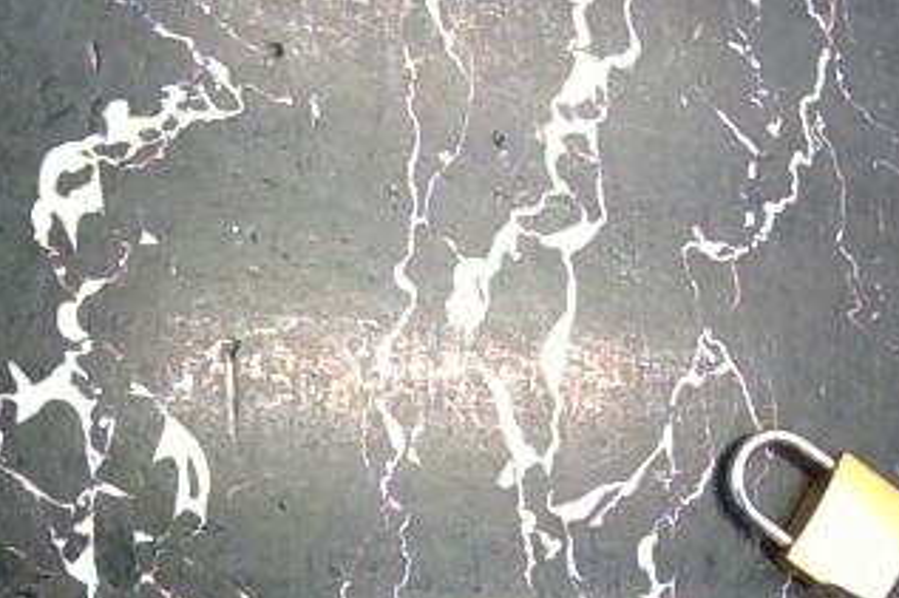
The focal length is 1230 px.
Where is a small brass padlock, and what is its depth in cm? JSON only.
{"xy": [846, 545], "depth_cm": 33.9}
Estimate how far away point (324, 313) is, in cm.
32.0
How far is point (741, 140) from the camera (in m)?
0.356
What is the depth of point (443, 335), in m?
0.328
